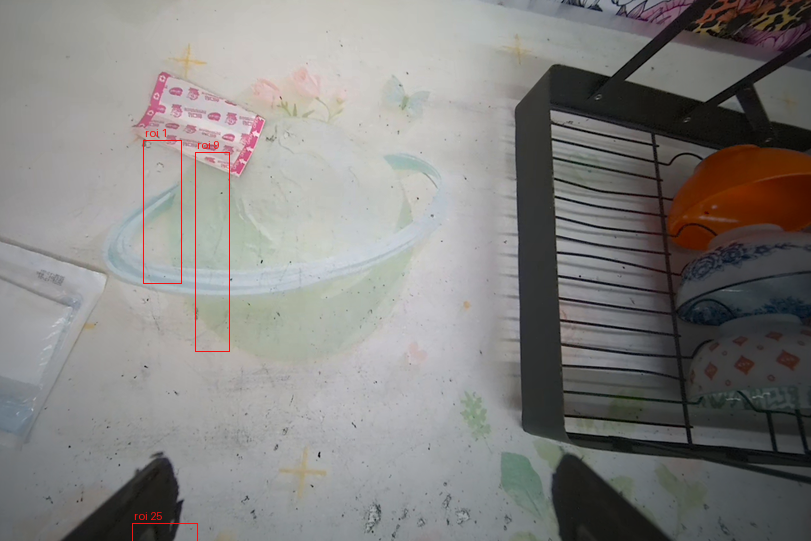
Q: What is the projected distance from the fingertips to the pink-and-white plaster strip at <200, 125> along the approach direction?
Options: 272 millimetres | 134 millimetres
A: 272 millimetres
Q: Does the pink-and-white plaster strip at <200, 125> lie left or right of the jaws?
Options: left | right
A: left
